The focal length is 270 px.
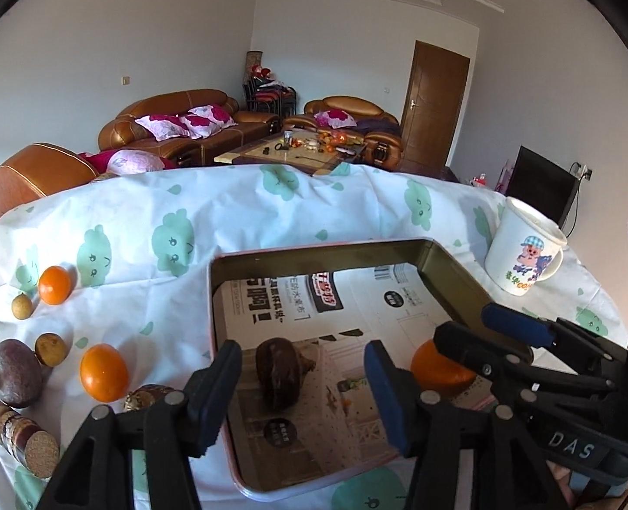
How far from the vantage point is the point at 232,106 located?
3.12 meters

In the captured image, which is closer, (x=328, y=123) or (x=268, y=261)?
(x=268, y=261)

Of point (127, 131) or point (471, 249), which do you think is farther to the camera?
point (127, 131)

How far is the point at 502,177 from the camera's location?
185.5cm

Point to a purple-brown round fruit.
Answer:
(16, 373)

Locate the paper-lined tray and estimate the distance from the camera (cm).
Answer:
(318, 253), 20.6 cm

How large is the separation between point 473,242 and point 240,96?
442.9 centimetres

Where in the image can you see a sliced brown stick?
(22,438)

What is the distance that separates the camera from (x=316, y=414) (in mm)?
138

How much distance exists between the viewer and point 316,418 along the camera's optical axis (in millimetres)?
136

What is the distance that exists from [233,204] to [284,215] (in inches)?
2.00

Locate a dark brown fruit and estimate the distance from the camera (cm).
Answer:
(278, 375), 13.5 cm

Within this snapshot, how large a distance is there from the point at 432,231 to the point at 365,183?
0.358ft

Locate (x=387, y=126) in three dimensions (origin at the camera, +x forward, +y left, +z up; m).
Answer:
(3.253, -1.015, 1.777)

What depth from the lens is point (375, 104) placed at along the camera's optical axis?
3.47 m

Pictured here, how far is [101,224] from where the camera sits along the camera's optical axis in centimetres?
20.7

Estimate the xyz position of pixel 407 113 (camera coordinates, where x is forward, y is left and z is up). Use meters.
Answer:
(3.657, -1.511, 2.299)

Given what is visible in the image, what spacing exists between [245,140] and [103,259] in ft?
9.10

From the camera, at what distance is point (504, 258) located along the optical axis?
0.26 meters

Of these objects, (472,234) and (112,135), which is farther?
(112,135)

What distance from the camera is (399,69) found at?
10.737 feet
